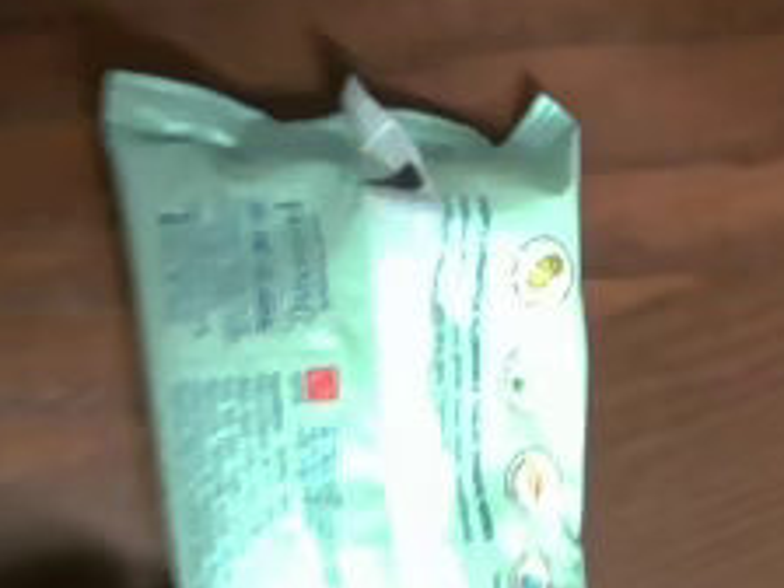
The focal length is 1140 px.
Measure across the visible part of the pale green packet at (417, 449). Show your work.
Actual size: about 7.5 cm
Edges: (163, 464), (583, 440)
Apparent size = sqrt((583 - 163)^2 + (464 - 440)^2) = 421 px
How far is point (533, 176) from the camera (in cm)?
19.6
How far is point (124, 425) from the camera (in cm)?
19.4
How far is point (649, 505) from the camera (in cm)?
23.1
